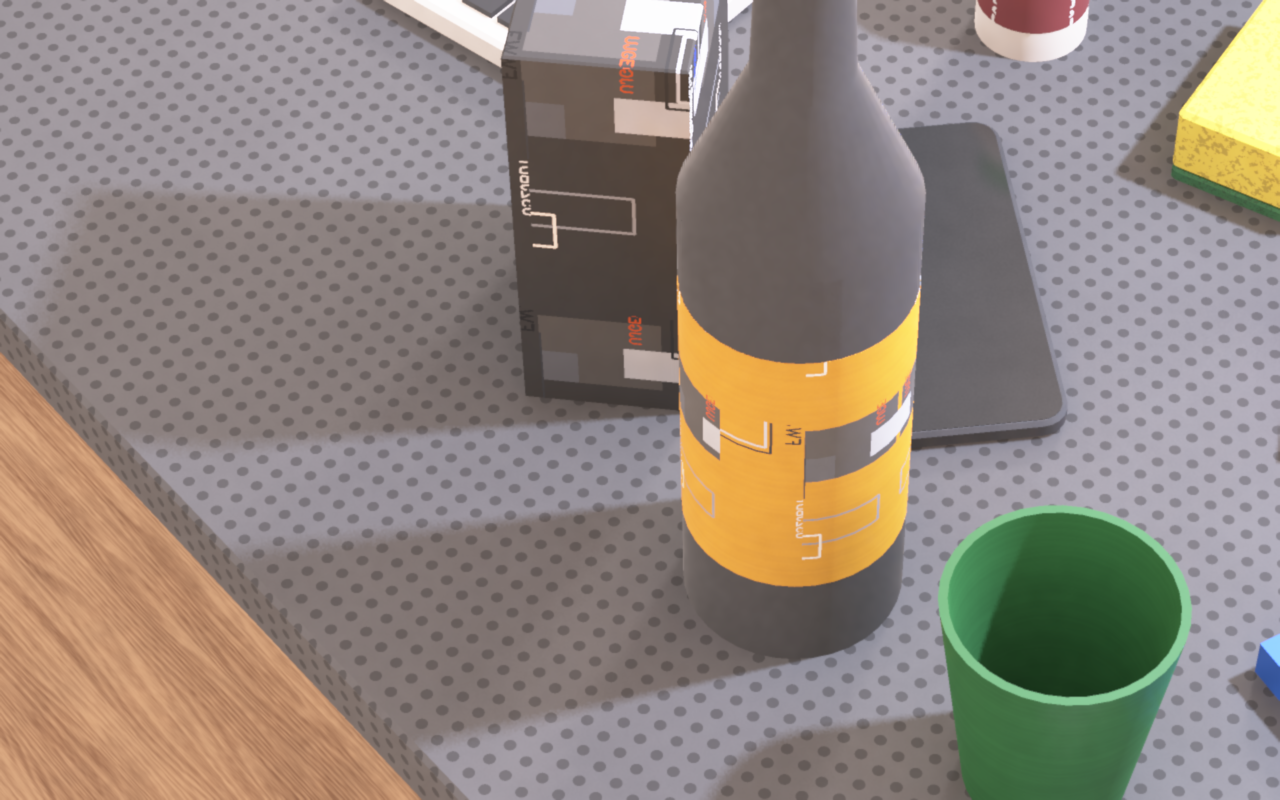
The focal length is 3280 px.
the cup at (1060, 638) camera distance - 1.073 m
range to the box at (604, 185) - 1.104 m
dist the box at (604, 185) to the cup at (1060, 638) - 0.214 m
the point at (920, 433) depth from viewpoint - 1.167 m
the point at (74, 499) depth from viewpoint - 2.397 m
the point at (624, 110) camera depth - 1.076 m
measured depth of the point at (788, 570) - 1.076 m
